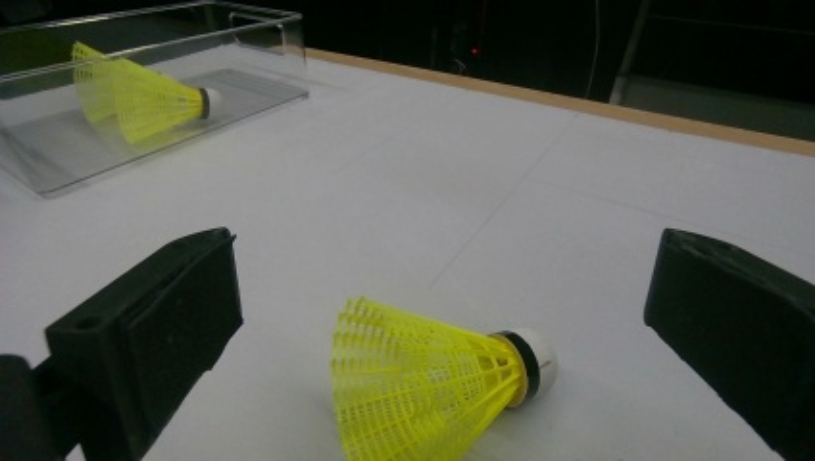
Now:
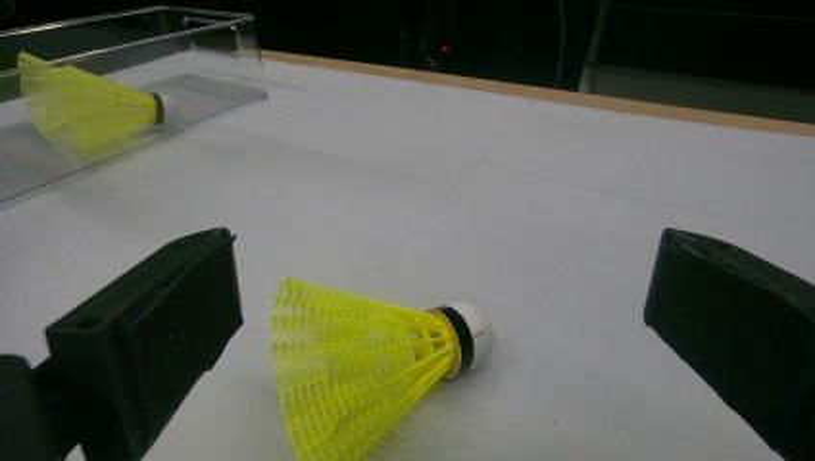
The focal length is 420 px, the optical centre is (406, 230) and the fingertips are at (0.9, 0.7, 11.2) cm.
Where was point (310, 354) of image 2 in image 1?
[369, 371]
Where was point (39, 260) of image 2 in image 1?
[90, 252]
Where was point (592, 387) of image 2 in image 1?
[657, 425]
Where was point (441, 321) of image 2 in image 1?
[506, 348]
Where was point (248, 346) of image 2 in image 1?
[303, 359]
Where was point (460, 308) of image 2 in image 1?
[525, 335]
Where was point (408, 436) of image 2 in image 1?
out of view
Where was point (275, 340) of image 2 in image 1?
[335, 356]
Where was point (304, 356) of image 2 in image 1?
[363, 373]
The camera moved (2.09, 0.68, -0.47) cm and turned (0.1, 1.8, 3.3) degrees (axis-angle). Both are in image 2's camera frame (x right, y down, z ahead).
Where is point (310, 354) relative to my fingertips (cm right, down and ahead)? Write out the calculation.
In image 1: (369, 371)
Lens distortion: small
Without the rotation = (369, 371) rotated by (-0.1, -1.8, -3.3) degrees = (364, 375)
Disparity in x = 364 - 310 = 54 px
Pixels from centre = 364 - 406 = -42 px
Depth = (focal length * move right - pixels from centre * move ahead) / disparity = (420 * 2.09 - (-42) * (-0.47)) / 54 = (877.8 - 19.74) / 54 = 858.06 / 54 = 15.9 cm
Right of the camera = (x - centre x) * depth / focal length = (310 - 406) * 15.9 / 420 = -3.6 cm
Down from the camera = (y - centre y) * depth / focal length = (354 - 230) * 15.9 / 420 = 4.7 cm
Offset = (right, down, depth) - fingertips = (-3.6, 4.7, 15.9) - (0.9, 0.7, 11.2) = (-4.5, 4.0, 4.7) cm
Between the fingers? no
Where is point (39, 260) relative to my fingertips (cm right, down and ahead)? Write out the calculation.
In image 1: (90, 252)
Lens distortion: small
Without the rotation = (90, 252) rotated by (-0.1, -1.8, -3.3) degrees = (71, 272)
Disparity in x = 71 - 39 = 32 px
Pixels from centre = 71 - 406 = -335 px
Depth = (focal length * move right - pixels from centre * move ahead) / disparity = (420 * 2.09 - (-335) * (-0.47)) / 32 = (877.8 - 157.45) / 32 = 720.35 / 32 = 22.5 cm
Right of the camera ~ -19.9 cm
Down from the camera ~ 1.6 cm
Offset = (right, down, depth) - fingertips = (-19.9, 1.6, 22.5) - (0.9, 0.7, 11.2) = (-20.8, 0.9, 11.3) cm
Between the fingers? no
